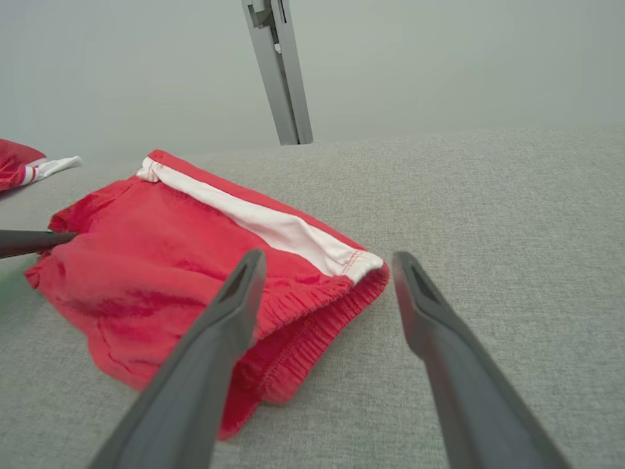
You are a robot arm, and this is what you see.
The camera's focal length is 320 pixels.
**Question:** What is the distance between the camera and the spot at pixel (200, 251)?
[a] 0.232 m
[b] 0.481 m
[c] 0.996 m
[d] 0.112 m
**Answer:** [a] 0.232 m

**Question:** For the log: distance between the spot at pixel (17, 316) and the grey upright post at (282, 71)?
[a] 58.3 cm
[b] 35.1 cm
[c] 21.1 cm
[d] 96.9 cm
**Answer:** [a] 58.3 cm

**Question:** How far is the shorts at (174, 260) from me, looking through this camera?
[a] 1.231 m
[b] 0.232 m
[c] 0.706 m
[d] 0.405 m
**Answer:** [b] 0.232 m

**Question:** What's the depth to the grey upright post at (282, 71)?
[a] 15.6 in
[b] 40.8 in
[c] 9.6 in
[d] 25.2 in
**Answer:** [d] 25.2 in

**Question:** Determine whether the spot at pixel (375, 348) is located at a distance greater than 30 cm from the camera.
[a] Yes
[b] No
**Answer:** [b] No

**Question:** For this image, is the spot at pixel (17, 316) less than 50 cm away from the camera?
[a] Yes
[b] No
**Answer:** [a] Yes

